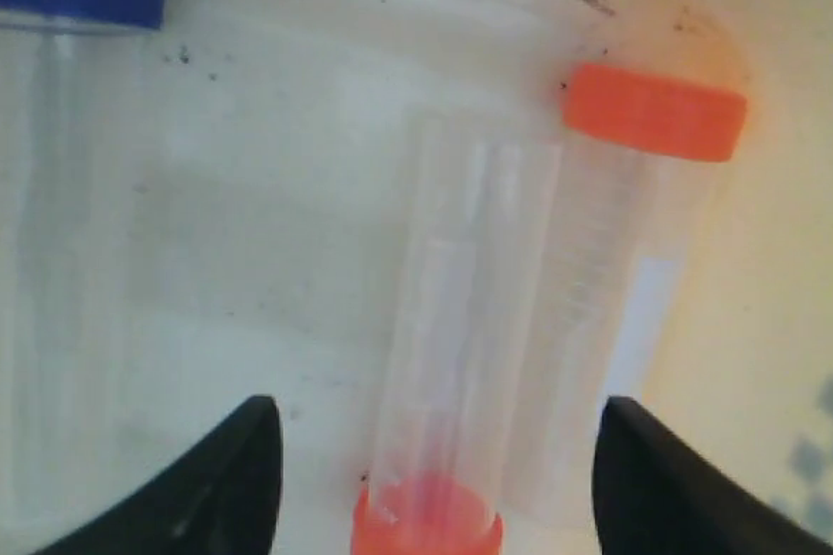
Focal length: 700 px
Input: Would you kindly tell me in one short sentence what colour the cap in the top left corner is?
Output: The cap is dark blue.
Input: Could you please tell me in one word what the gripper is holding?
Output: Nothing
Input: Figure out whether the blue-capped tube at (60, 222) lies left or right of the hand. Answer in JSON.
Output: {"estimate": "left"}
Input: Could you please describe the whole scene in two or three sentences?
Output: Several clear, capped tubes lie on a pale surface marked with small dark specks. Two dark gripper fingers reach in from the bottom of the view, spread apart. The image is rather blurry, and the right side has a yellowish tint.
